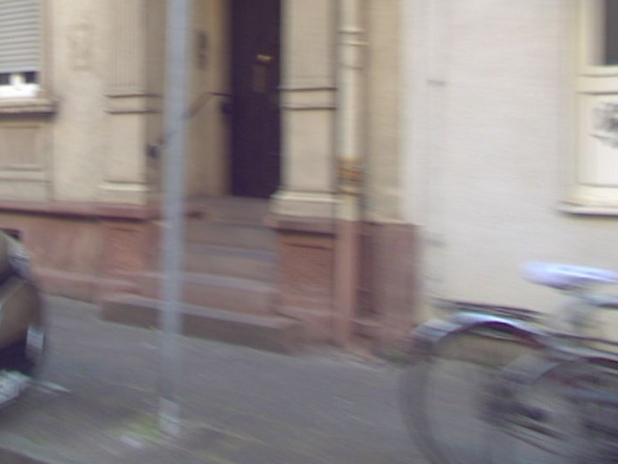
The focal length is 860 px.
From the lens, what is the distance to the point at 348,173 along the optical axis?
231 inches

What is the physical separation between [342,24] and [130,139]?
198 cm

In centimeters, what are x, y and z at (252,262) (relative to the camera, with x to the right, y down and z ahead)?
(-42, 22, 658)

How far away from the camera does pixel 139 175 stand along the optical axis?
681 centimetres

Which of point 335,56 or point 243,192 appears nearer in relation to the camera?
point 335,56

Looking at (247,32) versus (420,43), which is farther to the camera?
(247,32)

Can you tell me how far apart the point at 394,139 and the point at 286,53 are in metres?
1.95

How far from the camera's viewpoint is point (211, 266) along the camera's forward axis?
22.1ft

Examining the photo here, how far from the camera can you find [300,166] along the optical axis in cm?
614

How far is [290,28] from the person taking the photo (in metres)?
6.07

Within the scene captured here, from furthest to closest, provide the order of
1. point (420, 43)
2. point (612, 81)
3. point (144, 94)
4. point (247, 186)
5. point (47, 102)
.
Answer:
1. point (247, 186)
2. point (47, 102)
3. point (144, 94)
4. point (420, 43)
5. point (612, 81)

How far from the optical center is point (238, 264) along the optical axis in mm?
6629

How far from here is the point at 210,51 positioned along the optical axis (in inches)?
298

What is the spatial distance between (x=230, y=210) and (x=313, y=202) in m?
1.44

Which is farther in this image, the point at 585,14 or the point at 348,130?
the point at 348,130

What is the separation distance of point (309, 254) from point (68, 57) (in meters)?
2.83

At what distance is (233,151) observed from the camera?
774 cm

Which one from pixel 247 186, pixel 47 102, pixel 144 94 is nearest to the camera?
pixel 144 94

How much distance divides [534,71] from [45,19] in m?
4.15

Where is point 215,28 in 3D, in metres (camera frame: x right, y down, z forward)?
(-0.80, -1.74, 7.52)

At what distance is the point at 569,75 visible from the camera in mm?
5357

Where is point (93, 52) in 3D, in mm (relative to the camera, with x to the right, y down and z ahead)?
(-1806, -1472, 7080)

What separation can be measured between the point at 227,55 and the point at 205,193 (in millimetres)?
1209
